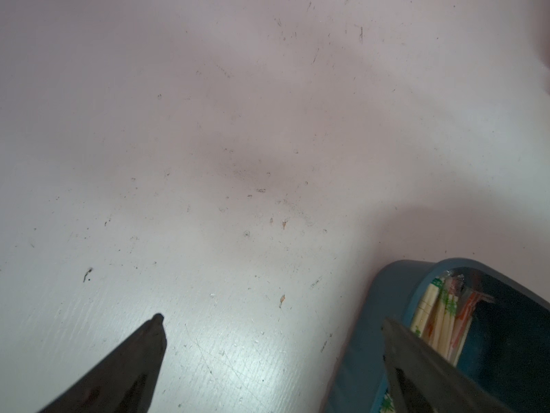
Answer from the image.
Q1. The point at (18, 84) vs the point at (127, 340): is the first one farther from the camera? (yes/no)
A1. Yes

Q2. I want the depth gap: how far behind the point at (92, 383) is the point at (154, 162)? Roughly is fine. Say it as you would aloud.
A2. Twelve centimetres

Q3. Which is closer to where the photo was taken from, the point at (219, 304) or the point at (500, 25)?
A3. The point at (219, 304)

Q4. Report the point-to-point distance between the point at (500, 25) and the point at (219, 304). Roughly is fine. Say it as you would aloud.
A4. Forty-two centimetres

